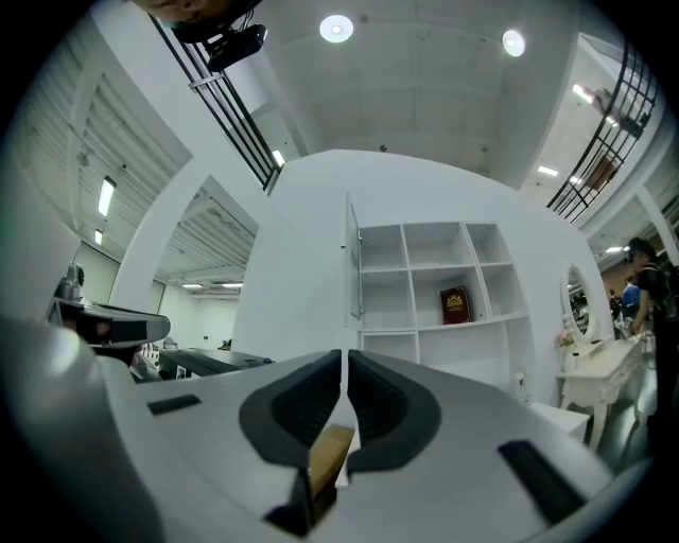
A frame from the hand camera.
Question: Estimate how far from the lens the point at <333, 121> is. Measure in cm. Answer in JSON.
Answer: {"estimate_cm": 331.6}

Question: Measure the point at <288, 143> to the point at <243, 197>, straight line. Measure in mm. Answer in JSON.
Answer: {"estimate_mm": 2875}

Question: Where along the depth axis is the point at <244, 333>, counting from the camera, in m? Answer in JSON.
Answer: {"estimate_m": 1.198}

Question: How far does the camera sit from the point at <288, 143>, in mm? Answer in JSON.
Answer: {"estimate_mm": 3185}

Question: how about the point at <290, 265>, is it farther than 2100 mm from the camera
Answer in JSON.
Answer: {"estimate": false}

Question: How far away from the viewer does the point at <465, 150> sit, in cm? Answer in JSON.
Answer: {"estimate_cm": 339.4}

